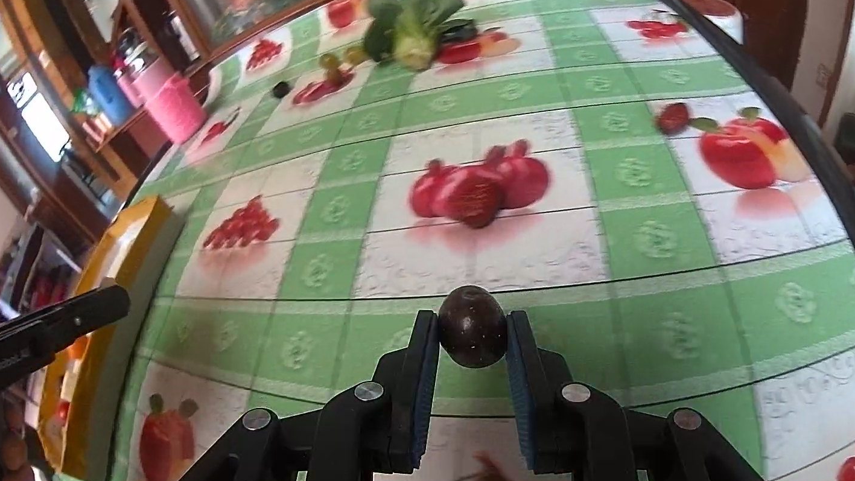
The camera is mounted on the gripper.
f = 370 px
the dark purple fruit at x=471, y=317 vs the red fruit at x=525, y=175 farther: The red fruit
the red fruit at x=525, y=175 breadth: 2.8 centimeters
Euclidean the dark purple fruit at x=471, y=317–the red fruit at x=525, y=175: 12.7 centimeters
